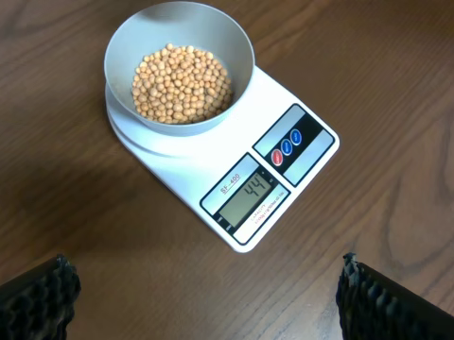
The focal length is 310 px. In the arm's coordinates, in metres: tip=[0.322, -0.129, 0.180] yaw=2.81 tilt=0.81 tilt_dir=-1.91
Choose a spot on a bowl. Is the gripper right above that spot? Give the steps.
Bowl: pixel (182, 23)
Where the gripper would land: (205, 282)
Error right in the image ≈ -0.025 m
Error up in the image ≈ 0.221 m
Image right, in the arm's axes = (cos(yaw), sin(yaw)) = (cos(2.81), sin(2.81)) = (-0.946, 0.326)
Image up, in the arm's axes = (-sin(yaw), cos(yaw)) = (-0.326, -0.946)
Move = error right × image right + error up × image up = -0.025 × (-0.946, 0.326) + 0.221 × (-0.326, -0.946) = (-0.048, -0.217) m
Target = tip + move = (0.322, -0.129) + (-0.048, -0.217) = (0.274, -0.346) m
Distance to move = √((-0.048)² + (-0.217)²) = 0.222 m
Lined up (within 0.02 m)? 0.222 ≥ 0.02, so no
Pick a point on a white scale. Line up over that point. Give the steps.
White scale: pixel (238, 169)
Where the gripper would land: (205, 282)
Error right in the image ≈ 0.029 m
Error up in the image ≈ 0.099 m
Image right, in the arm's axes = (cos(yaw), sin(yaw)) = (cos(2.81), sin(2.81)) = (-0.946, 0.326)
Image up, in the arm's axes = (-sin(yaw), cos(yaw)) = (-0.326, -0.946)
Move = error right × image right + error up × image up = 0.029 × (-0.946, 0.326) + 0.099 × (-0.326, -0.946) = (-0.060, -0.084) m
Target = tip + move = (0.322, -0.129) + (-0.060, -0.084) = (0.262, -0.213) m
Distance to move = √((-0.060)² + (-0.084)²) = 0.103 m
Lined up already (within 0.02 m)? 0.103 ≥ 0.02, so no
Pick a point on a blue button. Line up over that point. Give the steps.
Blue button: pixel (295, 133)
Where the gripper would land: (205, 282)
Error right in the image ≈ 0.086 m
Error up in the image ≈ 0.138 m
Image right, in the arm's axes = (cos(yaw), sin(yaw)) = (cos(2.81), sin(2.81)) = (-0.946, 0.326)
Image up, in the arm's axes = (-sin(yaw), cos(yaw)) = (-0.326, -0.946)
Move = error right × image right + error up × image up = 0.086 × (-0.946, 0.326) + 0.138 × (-0.326, -0.946) = (-0.126, -0.103) m
Target = tip + move = (0.322, -0.129) + (-0.126, -0.103) = (0.196, -0.232) m
Distance to move = √((-0.126)² + (-0.103)²) = 0.163 m
Lined up already (within 0.02 m)? 0.163 ≥ 0.02, so no
